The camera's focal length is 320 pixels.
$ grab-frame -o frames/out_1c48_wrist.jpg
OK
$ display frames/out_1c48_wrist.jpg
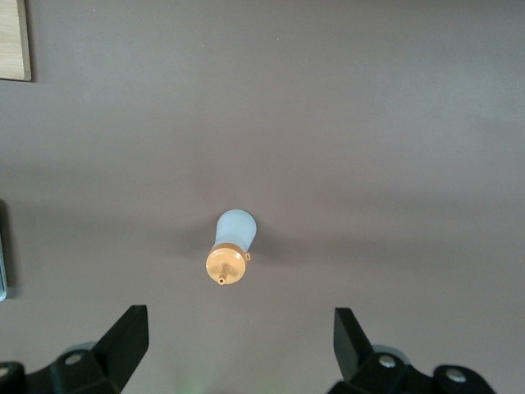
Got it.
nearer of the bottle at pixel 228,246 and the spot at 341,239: The bottle at pixel 228,246.
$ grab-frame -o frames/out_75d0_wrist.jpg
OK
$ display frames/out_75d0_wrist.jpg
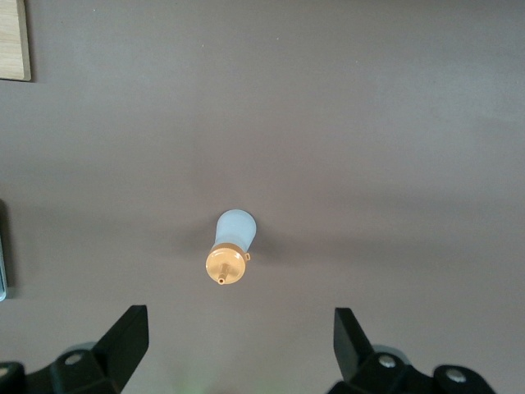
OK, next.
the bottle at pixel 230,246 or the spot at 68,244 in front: The bottle at pixel 230,246.
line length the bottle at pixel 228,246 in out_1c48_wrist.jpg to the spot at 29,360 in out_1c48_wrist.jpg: 56 cm.
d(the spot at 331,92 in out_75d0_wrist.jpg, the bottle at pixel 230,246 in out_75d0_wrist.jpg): 30 cm.
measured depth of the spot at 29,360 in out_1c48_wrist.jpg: 65 cm.
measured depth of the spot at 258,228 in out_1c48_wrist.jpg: 57 cm.
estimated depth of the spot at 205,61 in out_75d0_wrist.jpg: 51 cm.
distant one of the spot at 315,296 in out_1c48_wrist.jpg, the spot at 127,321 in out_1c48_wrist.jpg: The spot at 315,296 in out_1c48_wrist.jpg.
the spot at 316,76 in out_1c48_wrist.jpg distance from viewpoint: 51 cm.
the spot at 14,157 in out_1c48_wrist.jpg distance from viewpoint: 55 cm.
